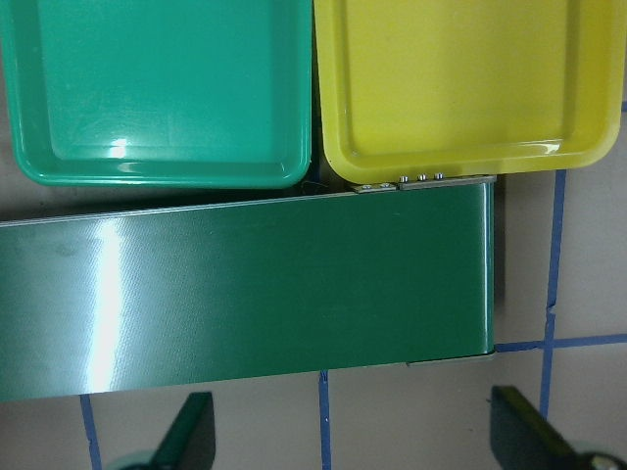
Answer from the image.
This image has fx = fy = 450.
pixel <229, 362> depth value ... 38.3 cm
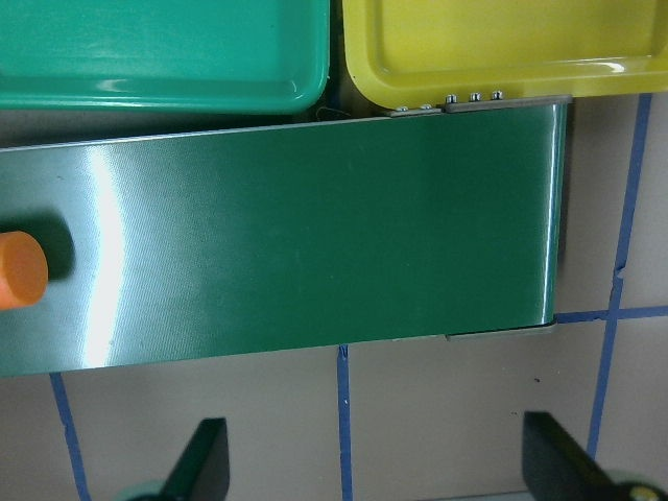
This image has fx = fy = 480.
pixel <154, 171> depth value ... 29.5 cm
